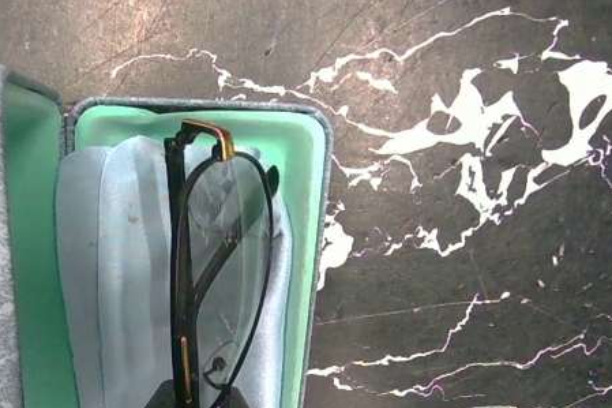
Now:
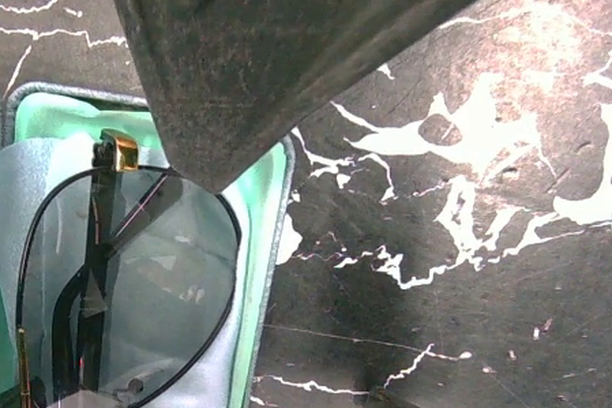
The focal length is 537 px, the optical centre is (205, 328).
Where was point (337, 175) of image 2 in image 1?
[370, 180]
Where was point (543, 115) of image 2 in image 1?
[517, 91]
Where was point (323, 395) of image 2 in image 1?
[399, 364]
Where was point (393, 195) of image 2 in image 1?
[418, 184]
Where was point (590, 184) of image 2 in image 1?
[565, 133]
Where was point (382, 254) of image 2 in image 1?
[420, 233]
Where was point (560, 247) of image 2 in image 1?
[556, 188]
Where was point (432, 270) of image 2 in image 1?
[463, 234]
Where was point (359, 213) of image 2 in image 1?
[394, 205]
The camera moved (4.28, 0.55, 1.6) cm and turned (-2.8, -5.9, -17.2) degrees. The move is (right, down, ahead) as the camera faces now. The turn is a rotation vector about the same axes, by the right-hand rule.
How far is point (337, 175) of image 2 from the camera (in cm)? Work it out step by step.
In image 1: (370, 180)
Lens distortion: small
Corrected for the turn = (370, 180) rotated by (2.8, 5.9, 17.2) degrees = (478, 212)
Parallax in x = 478 - 337 = 141 px
Pixels from centre = 478 - 205 = 273 px
Depth = (focal length · move right - pixels from centre · move ahead) / parallax = (537 · 4.28 - 273 · 1.6) / 141 = (2298.36 - 436.8) / 141 = 1861.56 / 141 = 13.2 cm
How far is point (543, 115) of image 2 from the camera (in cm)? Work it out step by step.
In image 1: (517, 91)
Lens distortion: small
Corrected for the turn = (517, 91) rotated by (2.8, 5.9, 17.2) degrees = (670, 162)
Parallax in x = 670 - 543 = 127 px
Pixels from centre = 670 - 205 = 465 px
Depth = (focal length · move right - pixels from centre · move ahead) / parallax = (537 · 4.28 - 465 · 1.6) / 127 = (2298.36 - 744) / 127 = 1554.36 / 127 = 12.2 cm
